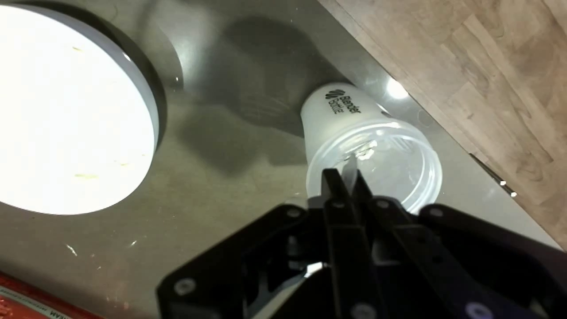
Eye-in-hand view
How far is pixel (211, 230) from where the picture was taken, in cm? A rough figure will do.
39

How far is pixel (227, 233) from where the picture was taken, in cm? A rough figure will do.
39

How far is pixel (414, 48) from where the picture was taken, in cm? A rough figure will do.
120

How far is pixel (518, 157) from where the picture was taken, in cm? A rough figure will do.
149

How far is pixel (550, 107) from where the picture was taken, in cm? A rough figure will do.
138

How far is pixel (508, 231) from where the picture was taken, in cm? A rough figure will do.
11

